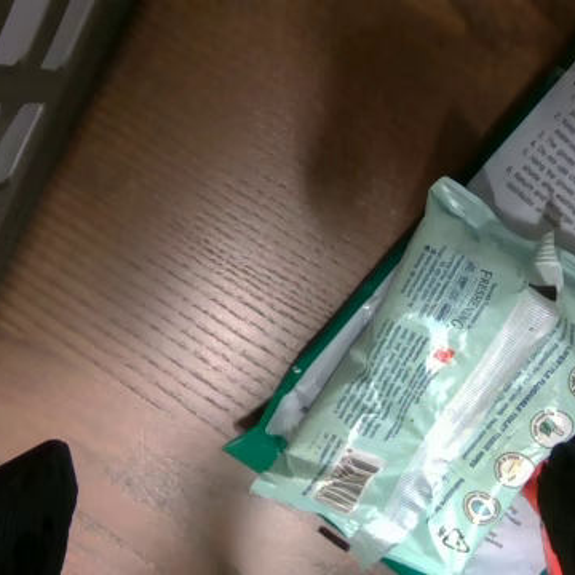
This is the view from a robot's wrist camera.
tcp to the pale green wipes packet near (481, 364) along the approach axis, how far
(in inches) 2.6
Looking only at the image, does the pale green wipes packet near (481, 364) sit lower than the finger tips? no
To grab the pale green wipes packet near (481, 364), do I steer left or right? right
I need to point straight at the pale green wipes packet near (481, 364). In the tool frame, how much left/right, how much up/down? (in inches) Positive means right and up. 2.2, -0.8
